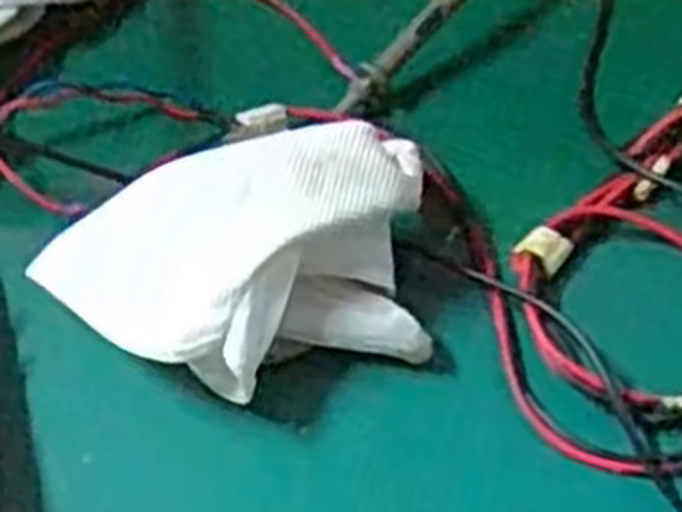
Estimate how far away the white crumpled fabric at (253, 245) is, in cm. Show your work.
Edges: (25, 273), (422, 181)
Real size ≈ 12.9 cm
Apparent size = √((422 − 25)² + (273 − 181)²) = 408 px
Focal length ≈ 1250 px
Depth = focal length × real size / apparent size = 1250 × 12.9 / 408 = 39.5 cm
